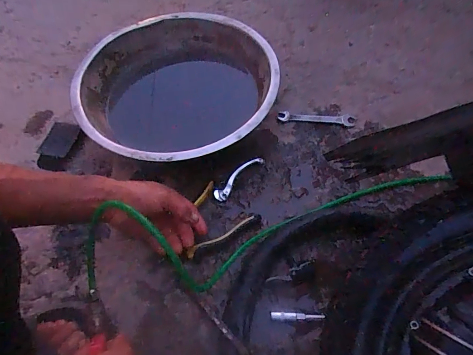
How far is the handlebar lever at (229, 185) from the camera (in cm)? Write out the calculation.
Edge pixels: (216, 200), (259, 157)
Physical size across the view ~ 11.1 cm
Size in pixels = sqrt((259 - 216)**2 + (200 - 157)**2) = 61 px
Focal length ~ 330 px
Depth = focal length * physical size / size in pixels = 330 * 11.1 / 61 = 60.0 cm
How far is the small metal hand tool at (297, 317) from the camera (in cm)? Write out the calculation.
Edge pixels: (270, 316), (325, 316)
Physical size across the view ~ 8.0 cm
Size in pixels = 325 - 270 = 55 px
Depth = focal length * physical size / size in pixels = 330 * 8.0 / 55 = 48.0 cm
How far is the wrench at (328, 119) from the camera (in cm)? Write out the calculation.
Edge pixels: (276, 117), (355, 121)
Physical size across the view ~ 15.9 cm
Size in pixels = sqrt((355 - 276)**2 + (121 - 117)**2) = 79 px
Depth = focal length * physical size / size in pixels = 330 * 15.9 / 79 = 66.4 cm
